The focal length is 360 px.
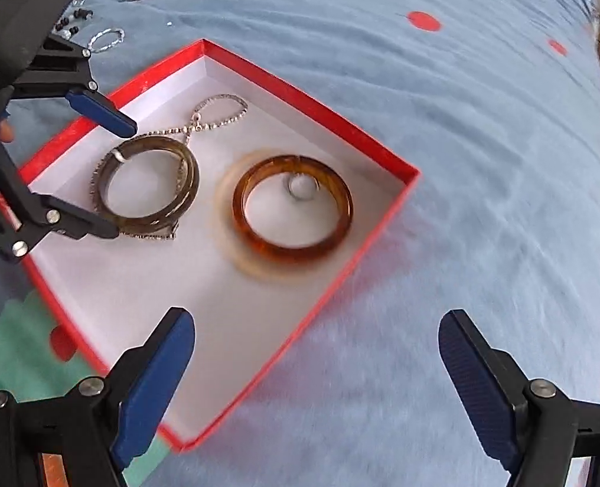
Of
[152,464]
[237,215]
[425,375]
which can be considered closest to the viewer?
[152,464]

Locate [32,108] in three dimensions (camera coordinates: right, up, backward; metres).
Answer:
(-0.243, 0.114, -0.244)

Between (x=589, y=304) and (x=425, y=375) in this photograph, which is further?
(x=589, y=304)

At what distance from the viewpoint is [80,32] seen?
289mm

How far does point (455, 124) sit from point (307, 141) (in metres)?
0.135

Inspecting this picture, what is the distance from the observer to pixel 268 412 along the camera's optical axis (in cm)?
17.9

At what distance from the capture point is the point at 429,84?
0.305 metres

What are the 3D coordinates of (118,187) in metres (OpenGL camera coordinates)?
(-0.127, 0.037, -0.230)

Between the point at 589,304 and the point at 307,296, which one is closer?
the point at 307,296

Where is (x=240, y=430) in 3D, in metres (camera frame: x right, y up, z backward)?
(-0.032, -0.100, -0.173)

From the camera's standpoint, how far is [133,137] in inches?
9.60

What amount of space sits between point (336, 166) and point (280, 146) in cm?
4.3

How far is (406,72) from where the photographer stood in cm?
30.8

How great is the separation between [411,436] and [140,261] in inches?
7.55

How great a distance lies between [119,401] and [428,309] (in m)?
0.184

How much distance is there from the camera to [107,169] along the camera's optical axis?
22.9 centimetres

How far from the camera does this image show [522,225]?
249 millimetres

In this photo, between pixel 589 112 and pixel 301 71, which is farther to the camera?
pixel 589 112

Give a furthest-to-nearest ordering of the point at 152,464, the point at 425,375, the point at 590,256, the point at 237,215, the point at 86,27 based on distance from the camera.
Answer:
1. the point at 86,27
2. the point at 590,256
3. the point at 237,215
4. the point at 425,375
5. the point at 152,464

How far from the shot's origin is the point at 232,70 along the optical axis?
0.256m

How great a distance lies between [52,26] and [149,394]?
128 millimetres

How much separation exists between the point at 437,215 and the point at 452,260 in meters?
0.034

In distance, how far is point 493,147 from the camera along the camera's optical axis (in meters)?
0.279
